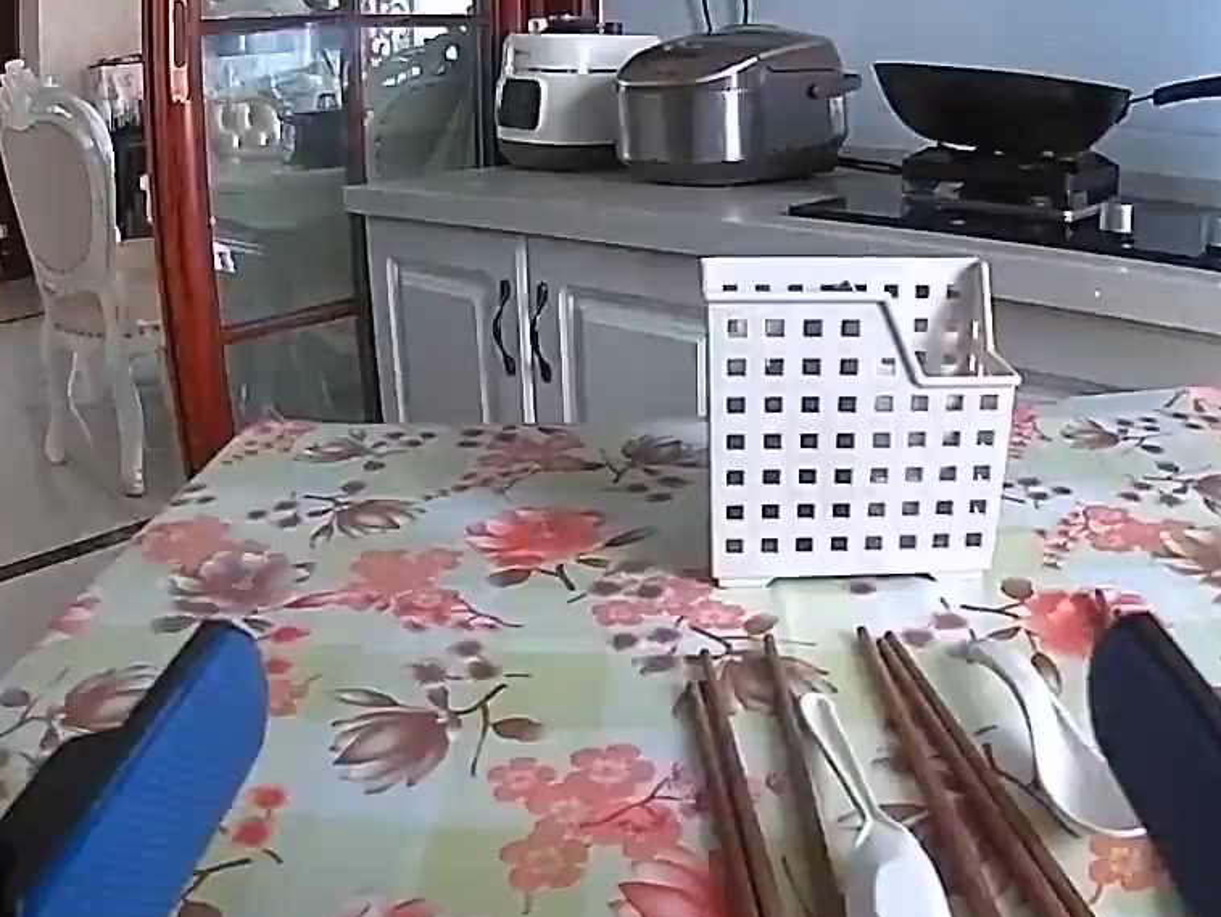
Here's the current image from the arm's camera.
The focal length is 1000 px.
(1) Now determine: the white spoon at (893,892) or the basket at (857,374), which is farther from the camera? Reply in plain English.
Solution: Ranking the white spoon at (893,892) and the basket at (857,374) by depth, the farther comes out as the basket.
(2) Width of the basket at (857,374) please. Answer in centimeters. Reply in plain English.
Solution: The real-world width of the basket at (857,374) is close to 14.4 cm.
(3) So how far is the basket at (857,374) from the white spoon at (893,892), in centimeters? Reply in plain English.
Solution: distance from the basket at (857,374) to the white spoon at (893,892) is roughly 24.0 cm
